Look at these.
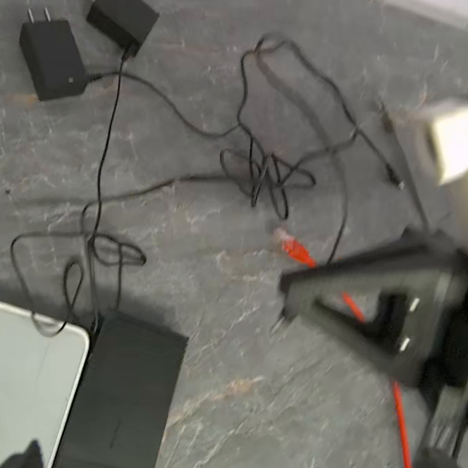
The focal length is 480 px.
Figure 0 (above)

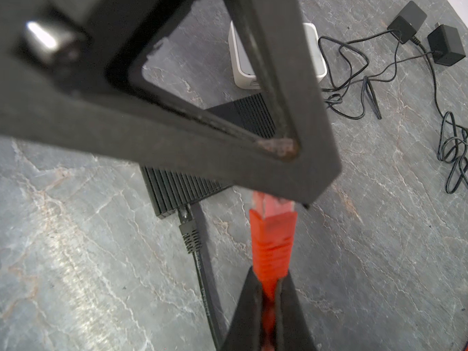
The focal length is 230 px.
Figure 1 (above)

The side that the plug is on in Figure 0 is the left.
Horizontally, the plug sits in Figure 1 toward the right.
